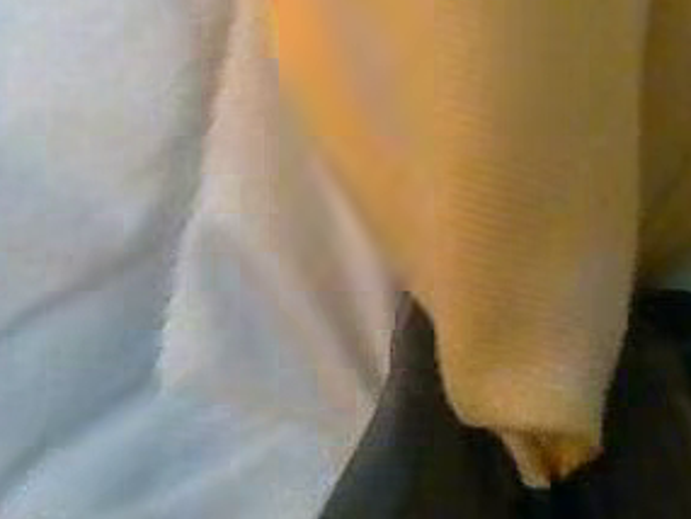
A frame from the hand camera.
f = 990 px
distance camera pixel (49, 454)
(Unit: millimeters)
Around 99 millimeters.
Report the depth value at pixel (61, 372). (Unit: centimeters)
Around 9.8 centimeters.
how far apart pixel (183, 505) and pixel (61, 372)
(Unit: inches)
Around 0.7 inches.
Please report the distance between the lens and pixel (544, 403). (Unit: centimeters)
Around 6.3 centimeters.
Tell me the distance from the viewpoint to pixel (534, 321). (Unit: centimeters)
Around 6.4 centimeters.
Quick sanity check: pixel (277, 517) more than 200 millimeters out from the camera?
Nope.
